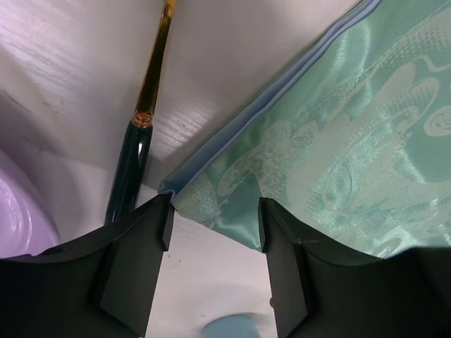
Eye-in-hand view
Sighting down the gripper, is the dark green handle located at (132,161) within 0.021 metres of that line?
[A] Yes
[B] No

B

